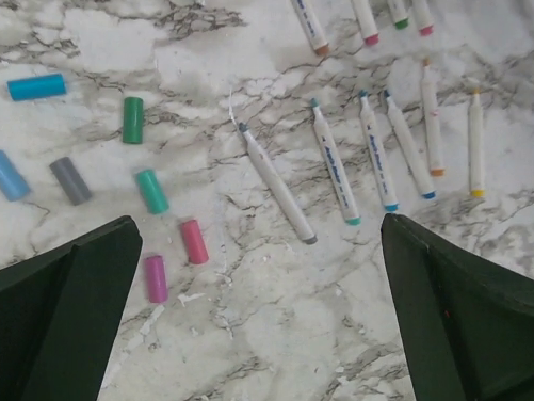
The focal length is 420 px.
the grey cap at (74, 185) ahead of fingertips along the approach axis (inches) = 3
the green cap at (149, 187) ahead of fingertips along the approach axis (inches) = 4
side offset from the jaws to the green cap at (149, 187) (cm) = left: 8
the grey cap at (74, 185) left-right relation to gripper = left
